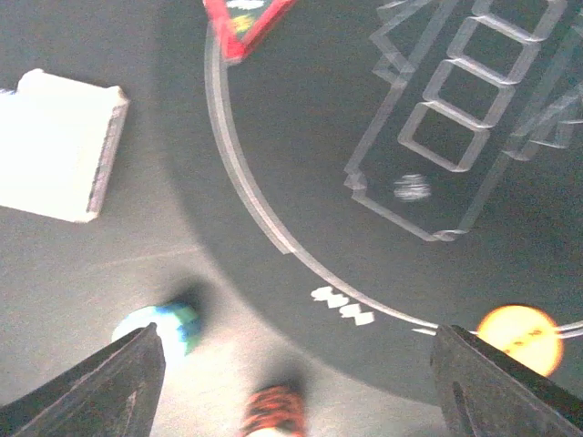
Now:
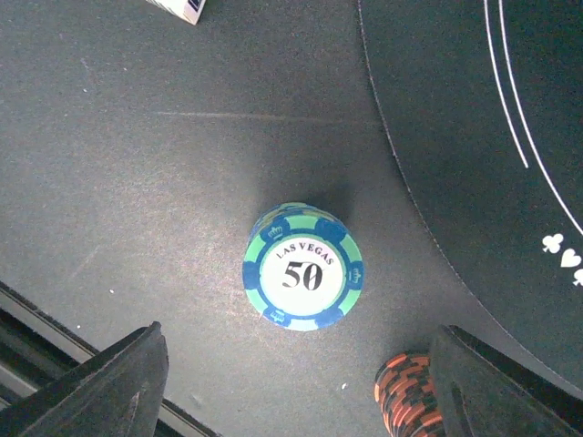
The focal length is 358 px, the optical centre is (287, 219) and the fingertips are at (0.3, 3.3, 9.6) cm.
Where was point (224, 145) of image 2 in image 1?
[116, 279]
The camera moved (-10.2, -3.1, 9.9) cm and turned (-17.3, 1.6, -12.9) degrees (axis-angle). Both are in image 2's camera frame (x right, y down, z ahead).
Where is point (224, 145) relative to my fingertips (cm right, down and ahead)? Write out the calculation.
Same point in image 1: (116, 279)
Lens distortion: small
Without the rotation = (116, 279) rotated by (17.3, -1.6, 12.9) degrees = (104, 129)
Shift in x = 104 − 224 = -120 px
Pixels from centre = 104 − 287 = -183 px
Depth = (focal length × move right − pixels from centre × move ahead) / shift = (358 × (-10.2) − (-183) × 9.9) / (-120) = (-3651.6 − (-1811.7)) / (-120) = -1839.9 / (-120) = 15.3 cm
Right of the camera = (x − centre x) × depth / focal length = (224 − 287) × 15.3 / 358 = -2.7 cm
Down from the camera = (y − centre y) × depth / focal length = (145 − 219) × 15.3 / 358 = -3.2 cm
From the fingertips = (right, down, depth) − fingertips = (-2.7, -3.2, 15.3) − (0.3, 3.3, 9.6) = (-3.0, -6.5, 5.7) cm
Would the fingertips close on that exact spot? no
